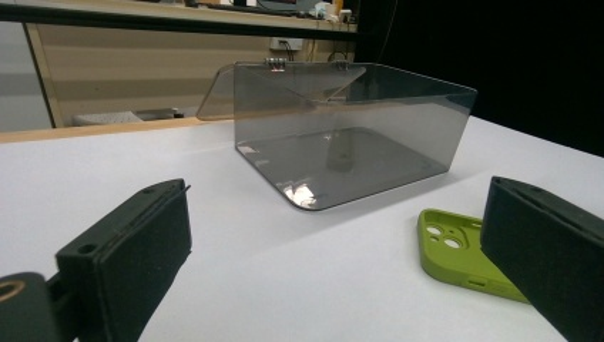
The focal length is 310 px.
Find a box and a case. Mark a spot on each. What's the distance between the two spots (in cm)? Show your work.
Box: at (356, 136), depth ≈ 25.5 cm
Case: at (457, 247), depth ≈ 24.6 cm
Difference across the image ≈ 12.0 cm
Depth difference = 25.5 - 24.6 = 0.9 cm
Distance = √(difference across the image² + depth difference²) = √(12.0² + 0.9²) = 12.0 cm
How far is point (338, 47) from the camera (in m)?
1.745
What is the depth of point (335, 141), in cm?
24.6
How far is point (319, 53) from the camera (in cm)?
169.6
